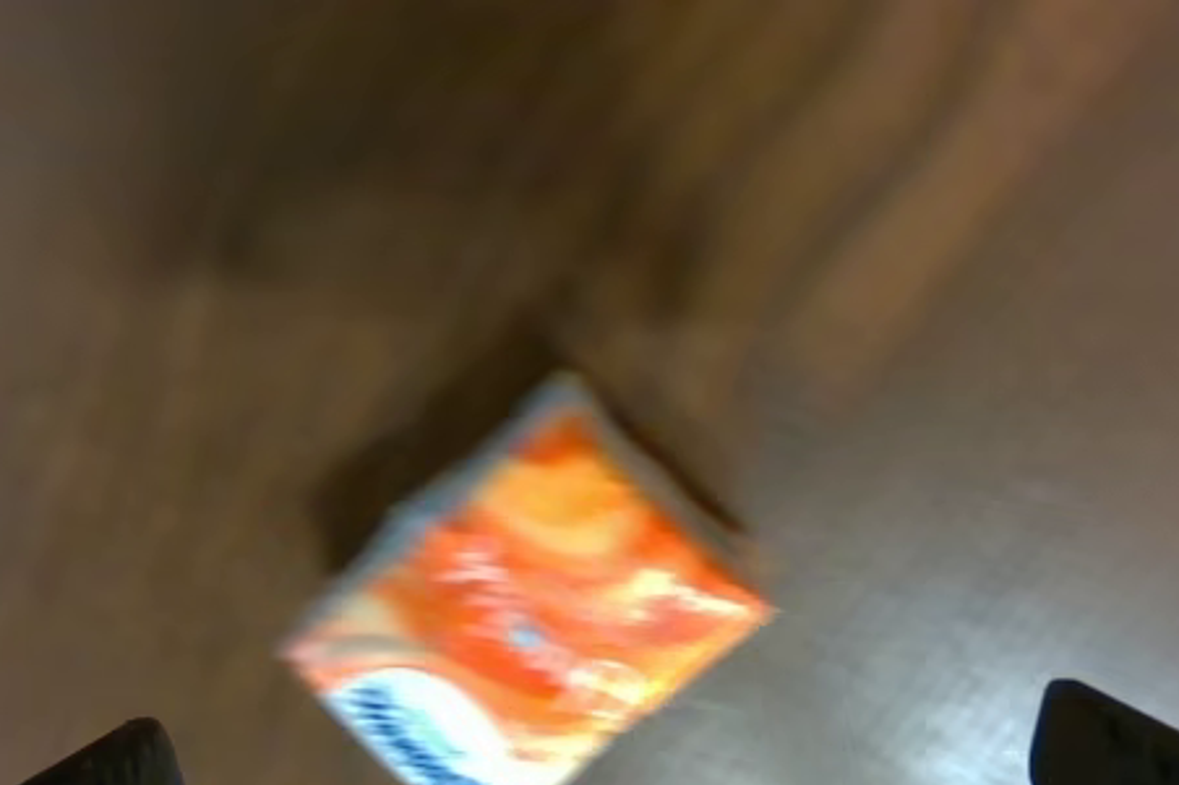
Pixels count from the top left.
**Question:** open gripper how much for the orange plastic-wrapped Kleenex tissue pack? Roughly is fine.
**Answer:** approximately 0.07 m

